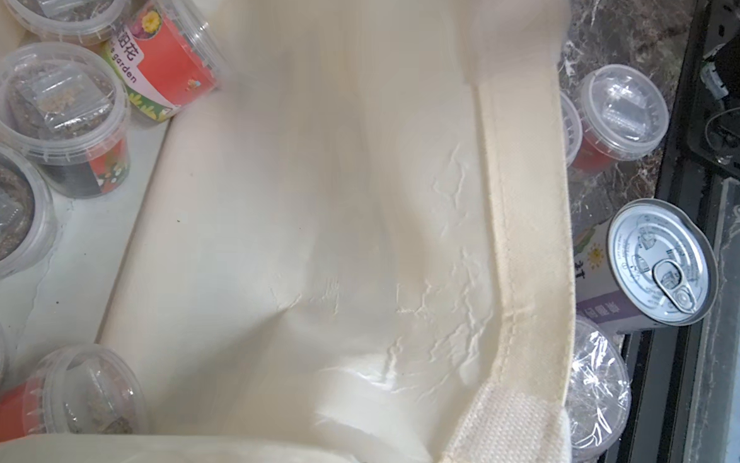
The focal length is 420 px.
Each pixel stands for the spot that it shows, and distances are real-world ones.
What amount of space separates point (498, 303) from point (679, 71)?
41.6cm

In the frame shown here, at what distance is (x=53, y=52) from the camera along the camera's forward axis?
0.765 feet

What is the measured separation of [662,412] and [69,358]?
39.4cm

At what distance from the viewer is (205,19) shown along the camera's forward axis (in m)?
0.282

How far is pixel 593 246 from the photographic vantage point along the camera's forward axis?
0.892 ft

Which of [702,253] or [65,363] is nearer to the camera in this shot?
[65,363]

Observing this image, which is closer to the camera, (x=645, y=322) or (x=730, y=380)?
(x=645, y=322)

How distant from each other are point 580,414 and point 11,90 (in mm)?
355

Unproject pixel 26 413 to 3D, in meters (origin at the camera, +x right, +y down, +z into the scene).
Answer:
(-0.152, 0.075, 0.178)

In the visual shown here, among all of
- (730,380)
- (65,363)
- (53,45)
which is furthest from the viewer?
(730,380)

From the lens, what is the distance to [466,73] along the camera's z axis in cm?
17.7

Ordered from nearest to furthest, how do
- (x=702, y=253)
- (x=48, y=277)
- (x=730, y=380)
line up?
(x=48, y=277) → (x=702, y=253) → (x=730, y=380)

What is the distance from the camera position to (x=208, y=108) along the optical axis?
0.301 meters

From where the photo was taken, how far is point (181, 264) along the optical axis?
0.272 metres

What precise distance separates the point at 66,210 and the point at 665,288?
37.9 centimetres

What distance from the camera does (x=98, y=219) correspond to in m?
0.273

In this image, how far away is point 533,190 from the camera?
0.172m

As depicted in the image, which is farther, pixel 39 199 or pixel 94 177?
pixel 94 177

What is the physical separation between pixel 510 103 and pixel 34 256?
9.61 inches

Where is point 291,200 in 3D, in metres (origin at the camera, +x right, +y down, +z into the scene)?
(-0.052, -0.018, 0.277)

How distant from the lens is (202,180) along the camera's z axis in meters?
0.290

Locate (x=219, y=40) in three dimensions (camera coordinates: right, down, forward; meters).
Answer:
(-0.104, -0.123, 0.291)

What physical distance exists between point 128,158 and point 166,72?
0.061 metres
